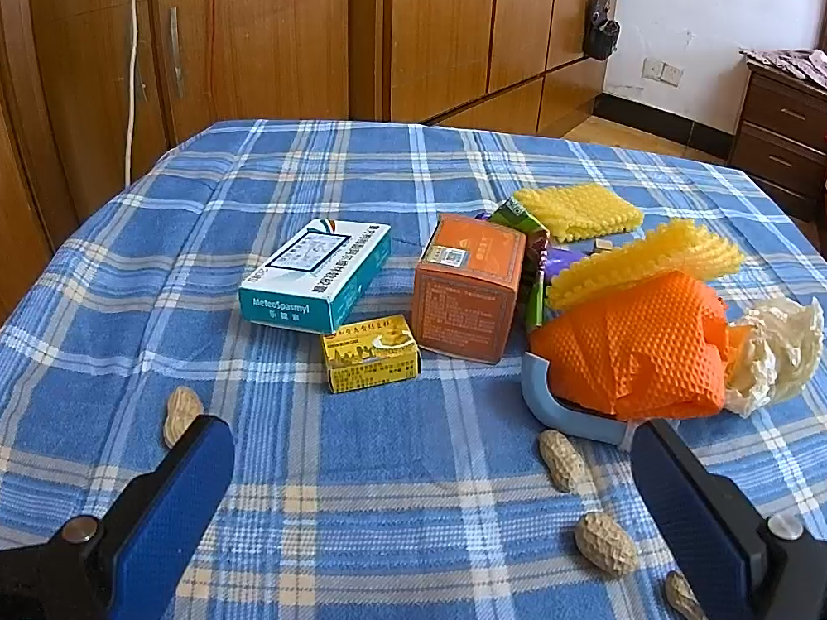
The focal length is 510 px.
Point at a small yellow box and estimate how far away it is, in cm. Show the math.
Position in the image: (365, 353)
Endpoints: (325, 362), (415, 344)
Size in pixels = √((415 - 325)² + (362 - 344)²) = 92 px
Actual size ≈ 4.0 cm
Distance = focal length · actual size / size in pixels = 510 · 4.0 / 92 = 22.2 cm
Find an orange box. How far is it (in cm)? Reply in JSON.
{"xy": [466, 278], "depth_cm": 21.2}
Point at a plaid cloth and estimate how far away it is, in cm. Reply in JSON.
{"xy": [388, 614], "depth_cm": 14.3}
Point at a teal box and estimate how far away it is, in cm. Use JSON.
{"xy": [310, 285], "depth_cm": 22.5}
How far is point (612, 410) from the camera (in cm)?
18.4
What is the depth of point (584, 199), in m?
0.348
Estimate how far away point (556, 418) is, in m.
0.201
